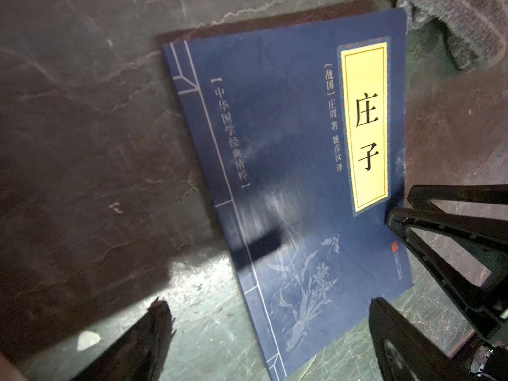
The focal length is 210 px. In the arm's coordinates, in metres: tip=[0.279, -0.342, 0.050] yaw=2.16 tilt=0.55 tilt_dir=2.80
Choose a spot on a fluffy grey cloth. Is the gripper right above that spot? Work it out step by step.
Fluffy grey cloth: at (477, 20)
Spot straight below the gripper: (249, 279)
Offset right in the picture ≈ 0.144 m
Offset up in the picture ≈ 0.142 m
Picture right, in the arm's axes = (cos(yaw), sin(yaw)) = (cos(2.16), sin(2.16)) = (-0.556, 0.831)
Picture up, in the arm's axes = (-sin(yaw), cos(yaw)) = (-0.831, -0.556)
Move = offset right × picture right + offset up × picture up = 0.144 × (-0.556, 0.831) + 0.142 × (-0.831, -0.556) = (-0.198, 0.041) m
Goal = tip + move = (0.279, -0.342) + (-0.198, 0.041) = (0.081, -0.301) m
Distance to move = √((-0.198)² + 0.041²) = 0.202 m
Lined up (within 0.02 m)? 0.202 ≥ 0.02, so no
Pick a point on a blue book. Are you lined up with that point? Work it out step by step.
Blue book: at (290, 97)
Spot straight below the gripper: (249, 279)
Offset right in the picture ≈ 0.024 m
Offset up in the picture ≈ 0.092 m
Picture right, in the arm's axes = (cos(yaw), sin(yaw)) = (cos(2.16), sin(2.16)) = (-0.556, 0.831)
Picture up, in the arm's axes = (-sin(yaw), cos(yaw)) = (-0.831, -0.556)
Move = offset right × picture right + offset up × picture up = 0.024 × (-0.556, 0.831) + 0.092 × (-0.831, -0.556) = (-0.090, -0.031) m
Goal = tip + move = (0.279, -0.342) + (-0.090, -0.031) = (0.189, -0.373) m
Distance to move = √((-0.090)² + (-0.031)²) = 0.095 m
Lined up (within 0.02 m)? 0.095 ≥ 0.02, so no
